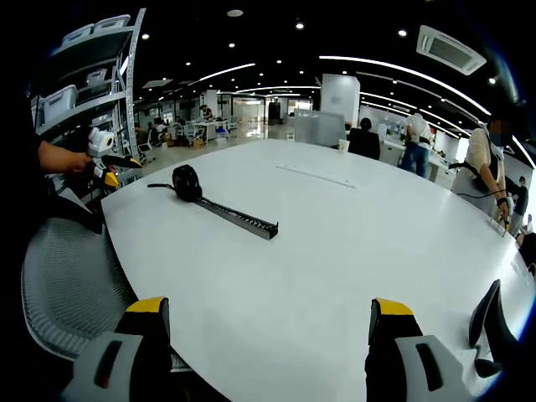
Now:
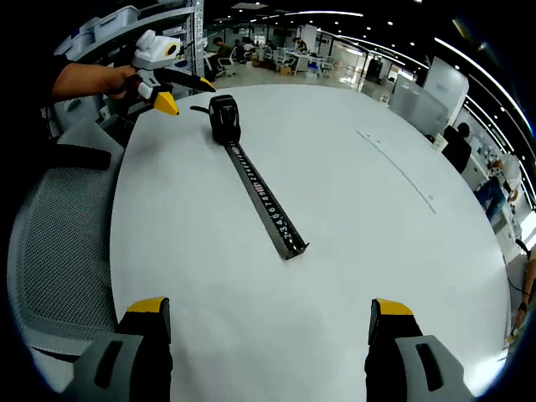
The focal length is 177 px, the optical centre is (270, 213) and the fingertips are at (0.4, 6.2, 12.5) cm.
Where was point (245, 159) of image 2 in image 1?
[214, 204]
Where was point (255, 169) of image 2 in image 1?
[223, 206]
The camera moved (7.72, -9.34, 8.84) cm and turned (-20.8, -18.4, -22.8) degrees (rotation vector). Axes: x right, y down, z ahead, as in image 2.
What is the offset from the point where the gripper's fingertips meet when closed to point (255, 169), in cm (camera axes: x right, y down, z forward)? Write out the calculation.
In image 1: (223, 206)
Lens distortion: small
With the camera's turn undone = (223, 206) rotated by (20.8, 18.4, 22.8) degrees = (299, 132)
Disparity in x = 299 - 255 = 44 px
Pixels from centre = 299 - 270 = 29 px
Depth = (focal length · move right - pixels from centre · move ahead) / disparity = (177 · 7.72 - 29 · 8.84) / 44 = (1366.44 - 256.36) / 44 = 1110.08 / 44 = 25.2 cm
Right of the camera ≈ -2.3 cm
Down from the camera ≈ -6.3 cm
Offset = (right, down, depth) - fingertips = (-2.3, -6.3, 25.2) - (0.4, 6.2, 12.5) = (-2.7, -12.5, 12.7) cm
Between the fingers? no
